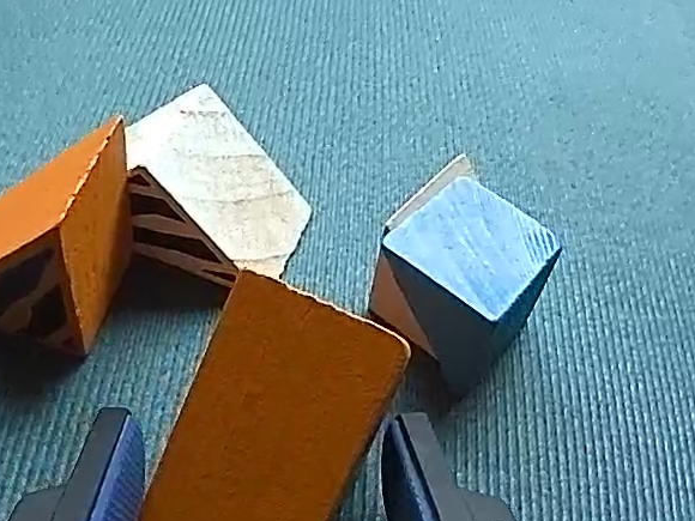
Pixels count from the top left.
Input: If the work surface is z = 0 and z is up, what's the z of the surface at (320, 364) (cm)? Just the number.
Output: 4.1
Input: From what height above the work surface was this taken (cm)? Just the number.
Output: 13.4
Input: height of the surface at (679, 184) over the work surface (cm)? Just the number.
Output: 0.0
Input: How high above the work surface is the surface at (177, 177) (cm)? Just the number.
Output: 2.5
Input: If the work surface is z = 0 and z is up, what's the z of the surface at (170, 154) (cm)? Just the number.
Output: 2.8
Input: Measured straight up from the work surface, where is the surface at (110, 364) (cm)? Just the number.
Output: 0.0
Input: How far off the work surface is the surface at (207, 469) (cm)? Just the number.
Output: 2.2
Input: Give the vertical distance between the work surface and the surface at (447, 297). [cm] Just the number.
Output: 2.6
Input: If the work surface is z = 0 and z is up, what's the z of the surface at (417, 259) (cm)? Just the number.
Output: 2.7
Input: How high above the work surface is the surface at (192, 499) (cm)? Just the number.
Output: 1.7
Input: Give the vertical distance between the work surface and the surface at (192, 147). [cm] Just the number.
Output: 2.6
